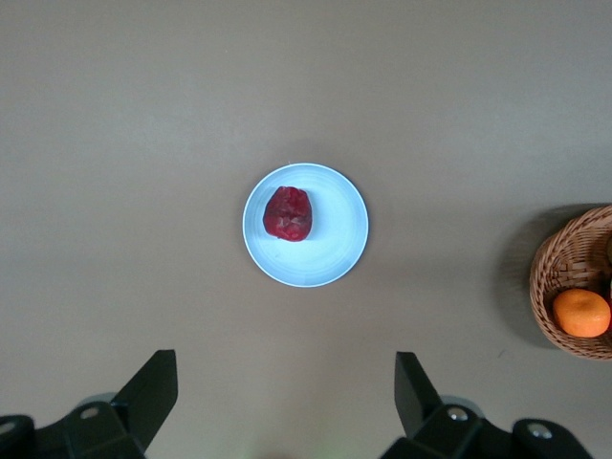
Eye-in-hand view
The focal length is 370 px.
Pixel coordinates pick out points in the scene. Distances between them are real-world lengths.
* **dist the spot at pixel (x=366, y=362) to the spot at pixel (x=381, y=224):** 0.247 m
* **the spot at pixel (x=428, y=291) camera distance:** 0.625 m
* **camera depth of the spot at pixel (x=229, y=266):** 0.630 m
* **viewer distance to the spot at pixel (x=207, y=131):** 0.593 m
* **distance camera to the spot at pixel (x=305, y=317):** 0.641 m
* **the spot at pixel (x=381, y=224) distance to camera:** 0.608 m
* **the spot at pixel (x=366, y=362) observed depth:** 0.651 m
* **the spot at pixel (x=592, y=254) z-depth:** 0.578 m
